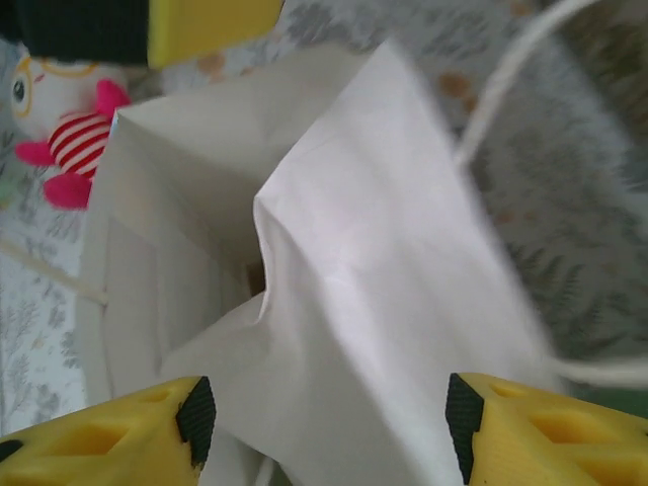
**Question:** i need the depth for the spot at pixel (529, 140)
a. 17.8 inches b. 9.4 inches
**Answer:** a

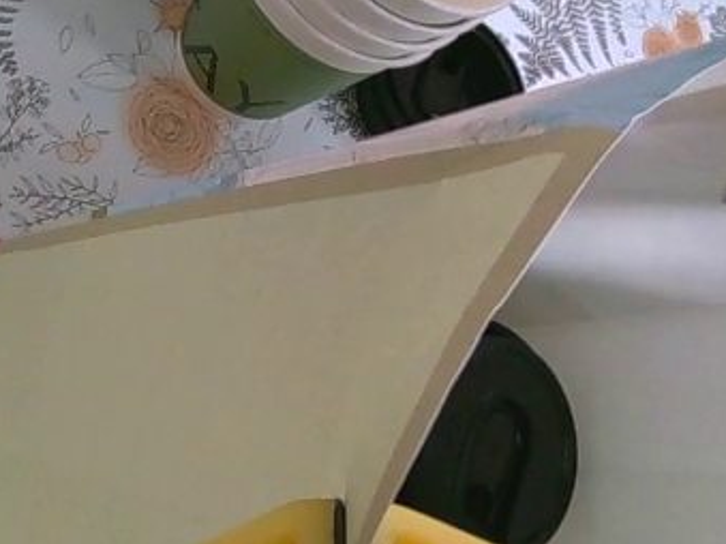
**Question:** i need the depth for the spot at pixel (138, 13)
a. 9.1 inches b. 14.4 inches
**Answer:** b

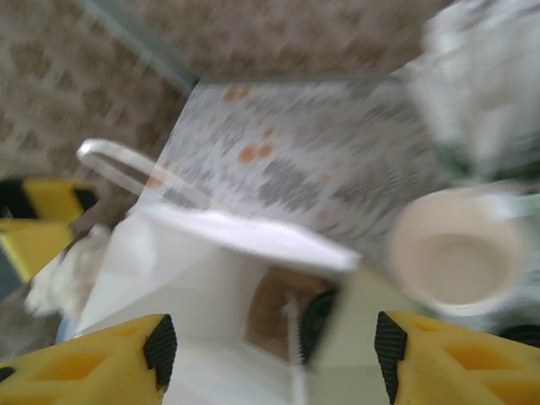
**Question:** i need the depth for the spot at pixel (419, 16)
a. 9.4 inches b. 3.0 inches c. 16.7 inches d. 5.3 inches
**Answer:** c

